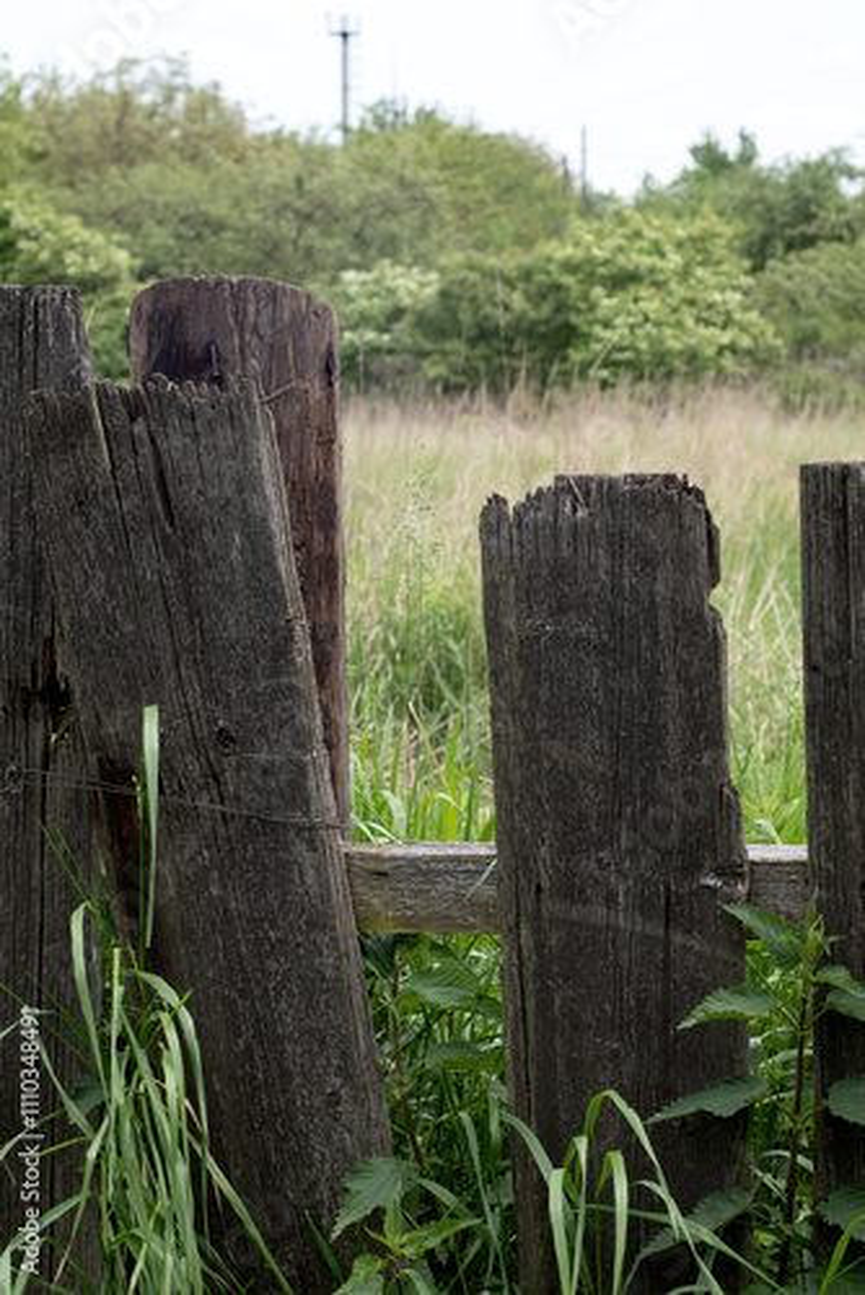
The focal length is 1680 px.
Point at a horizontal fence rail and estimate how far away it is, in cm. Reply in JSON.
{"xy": [472, 884], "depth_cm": 106.5}
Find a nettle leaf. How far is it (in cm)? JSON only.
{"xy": [716, 1099], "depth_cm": 100.6}
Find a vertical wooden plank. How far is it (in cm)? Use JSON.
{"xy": [301, 426], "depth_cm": 111.5}
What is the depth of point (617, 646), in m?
1.005
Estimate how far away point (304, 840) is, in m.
1.050
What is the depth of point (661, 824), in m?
1.018
